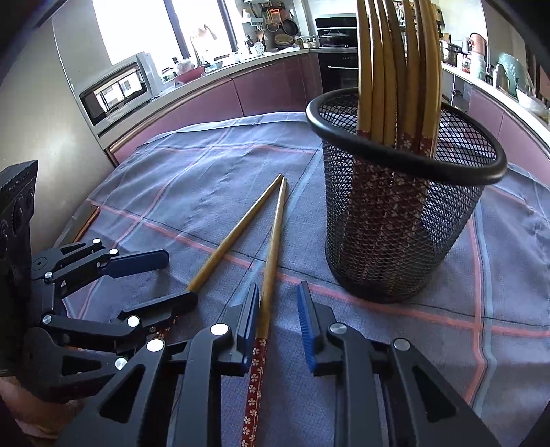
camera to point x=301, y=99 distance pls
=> approx. 65.4 inches
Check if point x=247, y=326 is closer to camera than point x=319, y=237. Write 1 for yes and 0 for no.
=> 1
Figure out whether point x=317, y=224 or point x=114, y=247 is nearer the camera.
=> point x=317, y=224
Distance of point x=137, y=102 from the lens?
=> approx. 23.1 inches
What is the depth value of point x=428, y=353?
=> approx. 3.2 inches
